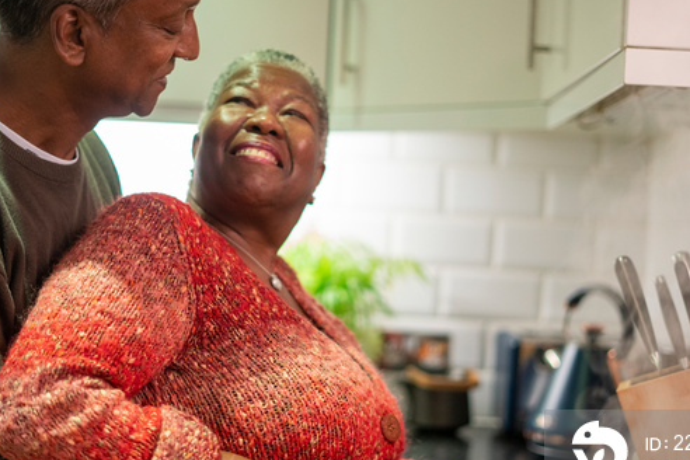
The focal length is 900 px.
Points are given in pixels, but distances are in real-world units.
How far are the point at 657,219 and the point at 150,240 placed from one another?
1726 mm

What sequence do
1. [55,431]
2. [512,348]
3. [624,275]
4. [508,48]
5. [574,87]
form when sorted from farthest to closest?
[512,348], [508,48], [574,87], [624,275], [55,431]

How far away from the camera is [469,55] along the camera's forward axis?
1.93 m

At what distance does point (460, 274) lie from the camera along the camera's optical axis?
8.32 ft

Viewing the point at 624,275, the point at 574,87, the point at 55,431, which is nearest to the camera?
the point at 55,431

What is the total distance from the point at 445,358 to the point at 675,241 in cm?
68

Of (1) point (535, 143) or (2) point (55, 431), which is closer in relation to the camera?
(2) point (55, 431)

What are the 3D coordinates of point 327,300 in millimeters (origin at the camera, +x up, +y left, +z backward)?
(-183, 46, -2327)

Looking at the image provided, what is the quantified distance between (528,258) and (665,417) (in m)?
1.34

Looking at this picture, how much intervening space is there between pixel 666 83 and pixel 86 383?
840mm

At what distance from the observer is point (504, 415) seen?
236cm

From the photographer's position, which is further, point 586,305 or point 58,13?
point 586,305

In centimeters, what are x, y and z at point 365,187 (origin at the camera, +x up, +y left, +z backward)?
(12, -6, -256)

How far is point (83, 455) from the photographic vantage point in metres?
0.80

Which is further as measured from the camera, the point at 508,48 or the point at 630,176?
the point at 630,176

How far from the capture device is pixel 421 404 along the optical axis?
2.30 metres

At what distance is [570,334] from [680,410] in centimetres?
130

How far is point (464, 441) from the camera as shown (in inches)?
89.2

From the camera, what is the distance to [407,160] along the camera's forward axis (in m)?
2.54

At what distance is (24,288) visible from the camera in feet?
3.16

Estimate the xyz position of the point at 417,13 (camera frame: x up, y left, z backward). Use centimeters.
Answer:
(47, -16, -197)

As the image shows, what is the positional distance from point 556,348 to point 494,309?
0.30 meters

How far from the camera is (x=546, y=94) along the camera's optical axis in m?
1.82
